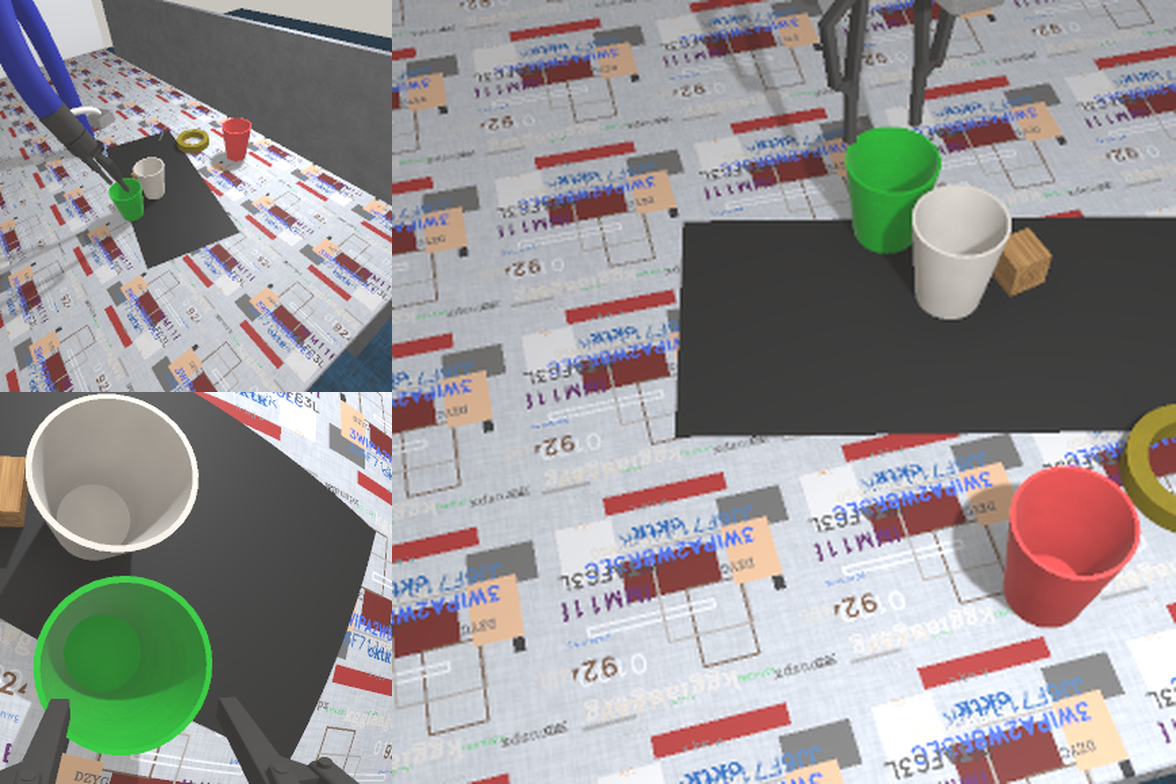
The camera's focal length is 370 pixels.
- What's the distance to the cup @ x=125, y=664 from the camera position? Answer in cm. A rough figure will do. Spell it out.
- twenty-four centimetres
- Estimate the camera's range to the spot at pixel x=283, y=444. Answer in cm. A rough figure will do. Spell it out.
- thirty-two centimetres
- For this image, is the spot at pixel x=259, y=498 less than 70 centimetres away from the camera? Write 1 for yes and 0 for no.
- 1
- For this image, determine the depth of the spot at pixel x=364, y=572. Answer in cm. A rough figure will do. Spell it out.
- thirty-four centimetres
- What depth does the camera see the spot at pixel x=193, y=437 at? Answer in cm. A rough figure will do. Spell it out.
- twenty-nine centimetres
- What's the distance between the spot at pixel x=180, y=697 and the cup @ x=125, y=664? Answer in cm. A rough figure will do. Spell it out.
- seven centimetres
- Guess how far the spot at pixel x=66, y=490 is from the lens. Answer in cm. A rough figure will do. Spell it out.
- twenty-three centimetres
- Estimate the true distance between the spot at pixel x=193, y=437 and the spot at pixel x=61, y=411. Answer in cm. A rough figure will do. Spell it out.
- fifteen centimetres
